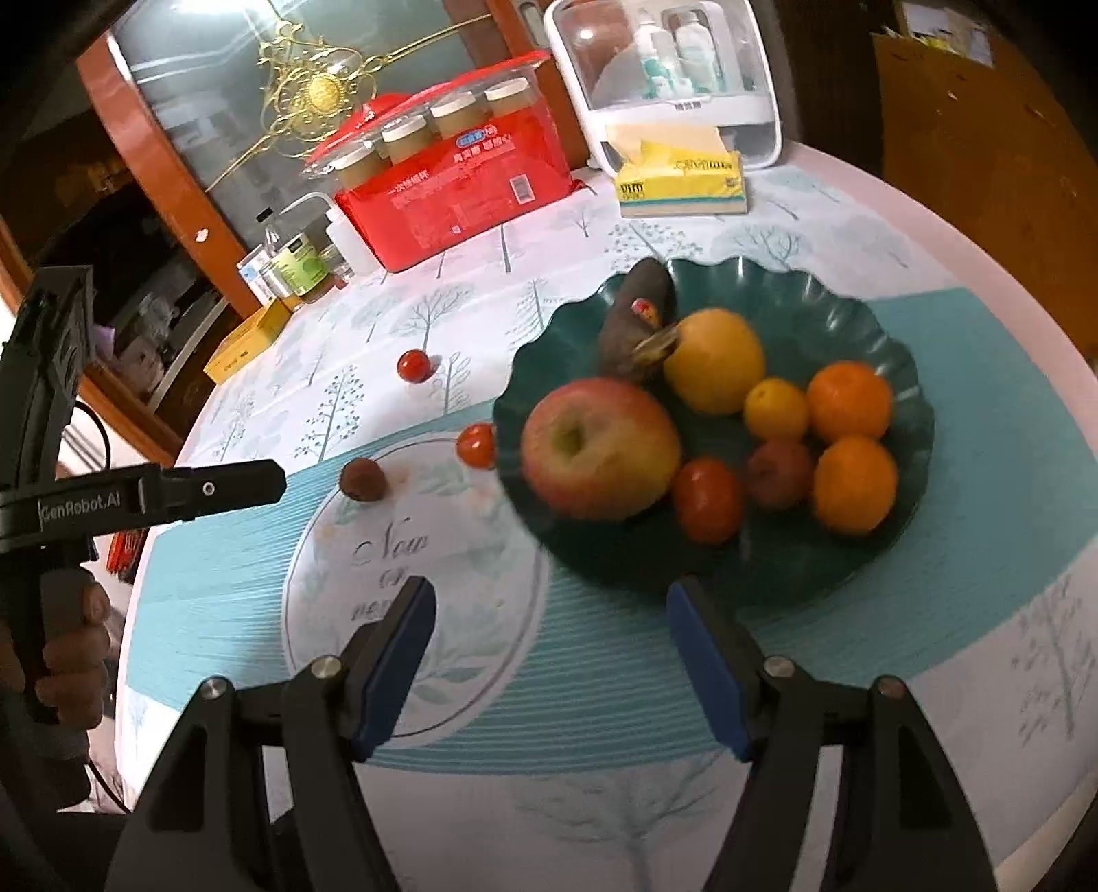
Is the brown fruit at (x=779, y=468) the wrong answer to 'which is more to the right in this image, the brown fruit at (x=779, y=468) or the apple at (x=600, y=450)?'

no

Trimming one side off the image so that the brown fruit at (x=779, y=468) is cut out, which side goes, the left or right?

right

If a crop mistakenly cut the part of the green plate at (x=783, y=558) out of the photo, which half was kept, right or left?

left

